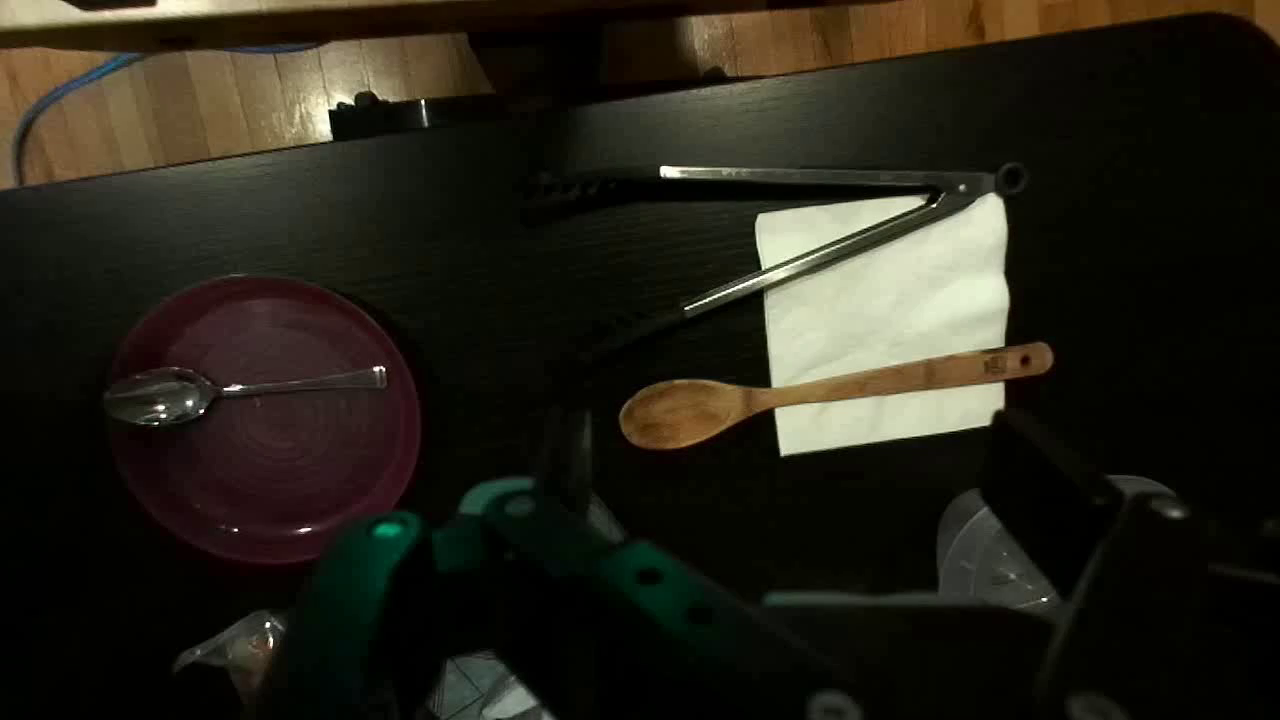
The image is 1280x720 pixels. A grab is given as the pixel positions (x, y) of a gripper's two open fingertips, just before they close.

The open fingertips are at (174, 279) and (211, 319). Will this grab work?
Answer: Yes

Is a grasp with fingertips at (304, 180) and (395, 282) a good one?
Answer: No

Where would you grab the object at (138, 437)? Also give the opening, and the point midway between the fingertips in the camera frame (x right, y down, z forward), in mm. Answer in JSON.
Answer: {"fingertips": [[181, 273], [213, 321]], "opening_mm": 34, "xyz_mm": [-278, -40, 456]}

